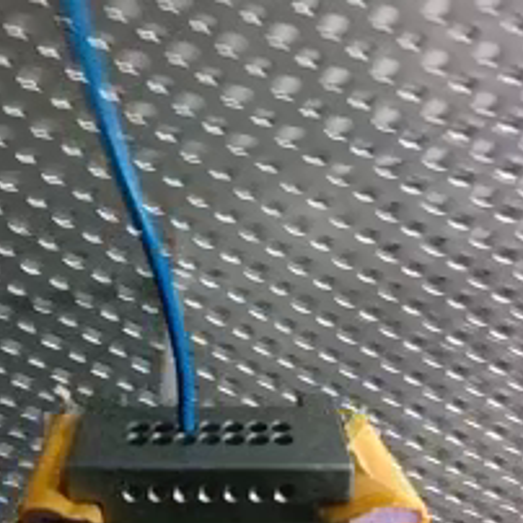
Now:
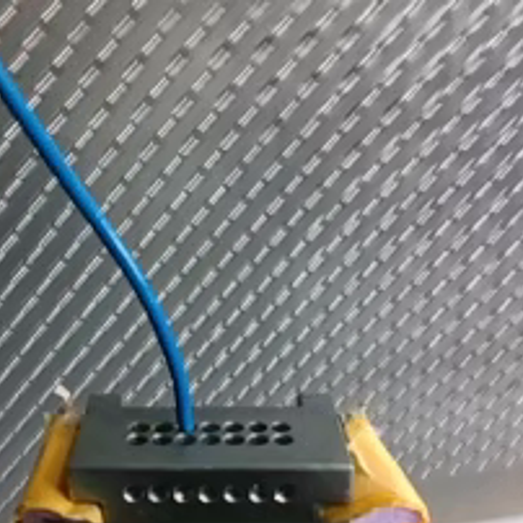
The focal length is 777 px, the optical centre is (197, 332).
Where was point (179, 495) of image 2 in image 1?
moved
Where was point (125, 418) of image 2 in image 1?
on the gripper
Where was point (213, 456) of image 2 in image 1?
moved
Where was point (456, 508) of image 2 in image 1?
out of view
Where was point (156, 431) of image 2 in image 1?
on the gripper
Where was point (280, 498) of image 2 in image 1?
moved
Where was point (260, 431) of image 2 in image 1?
on the gripper
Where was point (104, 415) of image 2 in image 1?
on the gripper
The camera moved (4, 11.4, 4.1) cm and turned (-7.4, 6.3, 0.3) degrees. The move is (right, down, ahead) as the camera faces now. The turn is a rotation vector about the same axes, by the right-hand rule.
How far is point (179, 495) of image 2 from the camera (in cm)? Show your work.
Match in image 1: it moved, so can't triangulate
Depth by eye ≈ 12.1 cm
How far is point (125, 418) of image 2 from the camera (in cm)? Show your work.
Match in image 1: it moves with the camera, so can't triangulate
Depth by eye ≈ 13.4 cm
